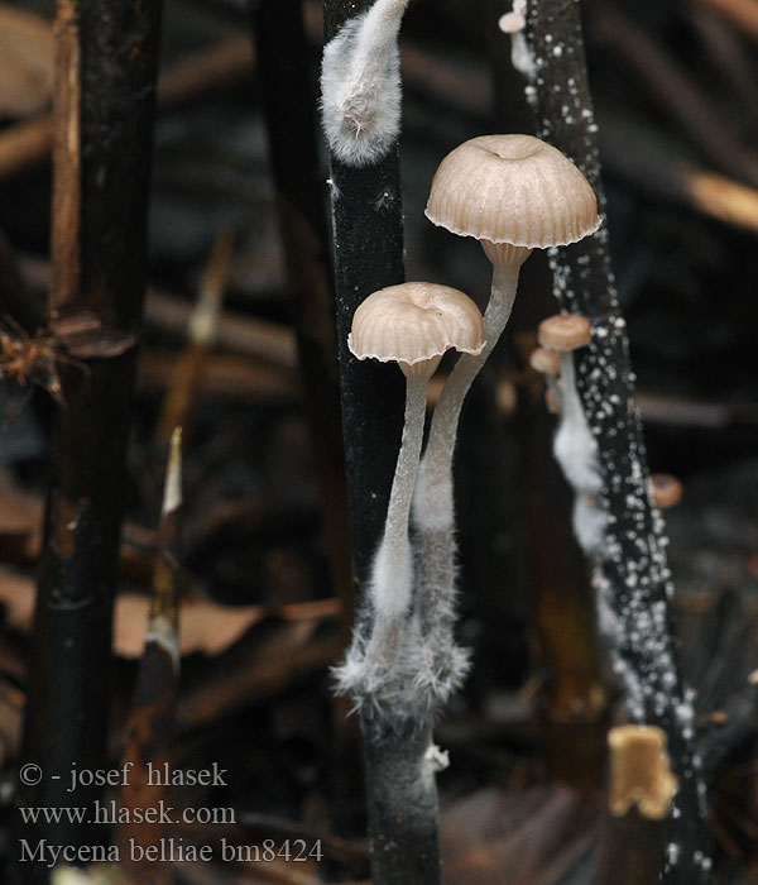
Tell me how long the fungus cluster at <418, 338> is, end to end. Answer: Approximately 4.2 centimetres
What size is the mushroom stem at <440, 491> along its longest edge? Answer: Approximately 3.5 centimetres
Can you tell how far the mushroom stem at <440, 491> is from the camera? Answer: Approximately 12.0 centimetres
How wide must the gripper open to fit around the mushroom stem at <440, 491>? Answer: Approximately 0.3 centimetres
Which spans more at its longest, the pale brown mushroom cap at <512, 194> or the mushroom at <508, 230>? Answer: The mushroom
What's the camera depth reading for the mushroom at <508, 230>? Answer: Approximately 10.6 centimetres
